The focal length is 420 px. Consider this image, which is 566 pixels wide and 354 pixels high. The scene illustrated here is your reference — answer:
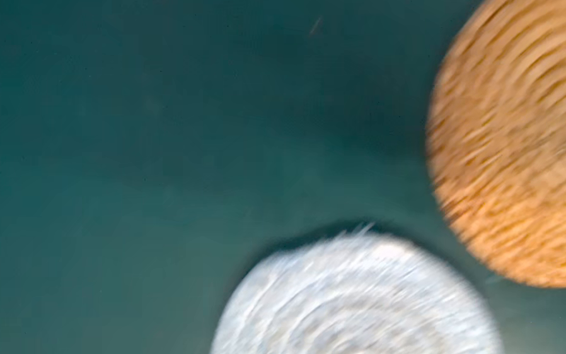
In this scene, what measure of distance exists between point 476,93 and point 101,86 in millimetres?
124

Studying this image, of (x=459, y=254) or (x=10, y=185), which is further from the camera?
(x=10, y=185)

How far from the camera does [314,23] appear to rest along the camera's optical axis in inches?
5.67

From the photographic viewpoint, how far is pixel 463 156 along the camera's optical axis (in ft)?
0.45

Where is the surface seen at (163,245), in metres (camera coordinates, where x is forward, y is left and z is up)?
(0.165, 0.039, -0.023)

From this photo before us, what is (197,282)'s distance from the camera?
16.4cm

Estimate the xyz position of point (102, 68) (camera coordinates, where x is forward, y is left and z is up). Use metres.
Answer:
(0.162, 0.055, 0.032)

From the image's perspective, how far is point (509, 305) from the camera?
0.14 meters

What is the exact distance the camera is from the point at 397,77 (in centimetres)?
14.0

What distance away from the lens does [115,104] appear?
0.16m

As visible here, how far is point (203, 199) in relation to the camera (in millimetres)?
160

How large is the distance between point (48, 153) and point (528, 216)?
0.544 ft

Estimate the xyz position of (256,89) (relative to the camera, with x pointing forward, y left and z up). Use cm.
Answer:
(15.1, 0.7, 2.7)

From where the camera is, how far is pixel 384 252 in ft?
0.47

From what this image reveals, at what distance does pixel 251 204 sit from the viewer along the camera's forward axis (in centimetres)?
15.6

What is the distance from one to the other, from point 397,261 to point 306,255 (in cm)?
3.2

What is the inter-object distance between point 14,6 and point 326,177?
4.32 inches

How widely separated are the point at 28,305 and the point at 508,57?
7.37 inches

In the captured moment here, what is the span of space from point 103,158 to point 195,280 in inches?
1.94
